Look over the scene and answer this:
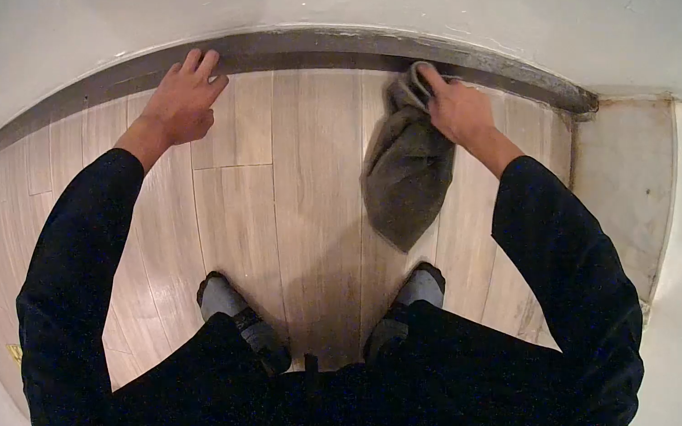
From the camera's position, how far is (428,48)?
364 millimetres

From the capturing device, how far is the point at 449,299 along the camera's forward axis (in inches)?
21.98

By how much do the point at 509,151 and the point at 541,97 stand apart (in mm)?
326

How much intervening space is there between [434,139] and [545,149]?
314 mm

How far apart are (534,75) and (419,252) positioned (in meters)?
0.411

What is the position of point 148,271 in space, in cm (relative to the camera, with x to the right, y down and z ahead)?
(-40.4, 11.7, 47.6)

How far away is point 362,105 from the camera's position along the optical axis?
17.71 inches

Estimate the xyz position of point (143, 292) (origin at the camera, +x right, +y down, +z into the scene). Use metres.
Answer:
(-0.435, 0.169, 0.484)

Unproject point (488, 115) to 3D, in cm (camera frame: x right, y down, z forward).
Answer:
(21.7, -14.7, 35.5)

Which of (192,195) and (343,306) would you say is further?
(343,306)

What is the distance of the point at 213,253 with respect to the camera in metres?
0.479

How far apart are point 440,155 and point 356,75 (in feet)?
0.652

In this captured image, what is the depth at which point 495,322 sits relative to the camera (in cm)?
58.6

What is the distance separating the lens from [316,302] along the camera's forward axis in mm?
522

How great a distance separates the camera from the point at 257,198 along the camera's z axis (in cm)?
47.0

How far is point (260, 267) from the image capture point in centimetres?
49.6

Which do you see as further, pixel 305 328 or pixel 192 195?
pixel 305 328

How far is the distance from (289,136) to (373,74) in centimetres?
18.0

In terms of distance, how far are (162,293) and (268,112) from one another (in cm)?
42.3

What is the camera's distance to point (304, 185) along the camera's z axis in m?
0.472
